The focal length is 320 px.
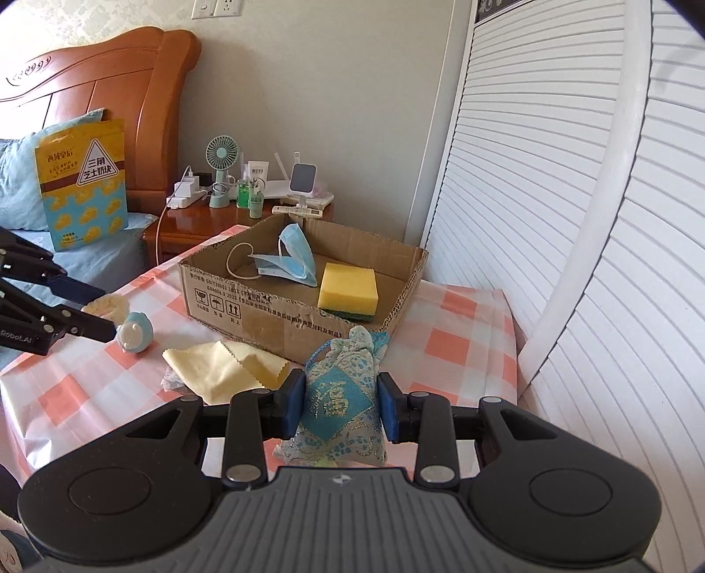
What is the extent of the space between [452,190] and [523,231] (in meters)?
0.417

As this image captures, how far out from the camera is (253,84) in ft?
2.809

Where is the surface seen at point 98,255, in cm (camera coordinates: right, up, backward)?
(-58.9, 11.7, -63.6)

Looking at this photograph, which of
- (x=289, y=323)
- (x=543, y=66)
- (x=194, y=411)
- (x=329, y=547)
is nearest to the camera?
(x=329, y=547)

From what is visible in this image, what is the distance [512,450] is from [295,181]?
86.4 centimetres

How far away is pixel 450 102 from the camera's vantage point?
2.831 feet

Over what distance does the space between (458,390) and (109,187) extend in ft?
2.884

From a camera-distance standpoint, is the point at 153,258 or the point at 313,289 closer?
the point at 313,289

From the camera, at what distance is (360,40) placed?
2.561 ft

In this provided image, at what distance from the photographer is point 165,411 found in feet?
0.256

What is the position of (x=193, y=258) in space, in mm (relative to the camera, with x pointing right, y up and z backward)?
(-182, 56, -375)

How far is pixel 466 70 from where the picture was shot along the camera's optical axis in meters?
0.762

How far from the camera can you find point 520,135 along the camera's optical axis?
0.511 meters

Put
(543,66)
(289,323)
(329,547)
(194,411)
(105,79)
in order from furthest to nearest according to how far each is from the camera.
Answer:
(105,79) → (543,66) → (289,323) → (194,411) → (329,547)

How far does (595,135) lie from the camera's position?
0.305 meters

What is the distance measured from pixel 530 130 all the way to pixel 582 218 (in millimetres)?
237

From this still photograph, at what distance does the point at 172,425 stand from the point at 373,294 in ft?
1.080

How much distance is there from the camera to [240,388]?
0.280 m

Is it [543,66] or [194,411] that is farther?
[543,66]

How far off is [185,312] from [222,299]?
0.308 ft

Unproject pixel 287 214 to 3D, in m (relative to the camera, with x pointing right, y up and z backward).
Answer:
(-0.094, 0.153, -0.547)

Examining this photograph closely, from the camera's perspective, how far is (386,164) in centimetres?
101.3

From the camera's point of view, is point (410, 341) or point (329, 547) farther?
point (410, 341)
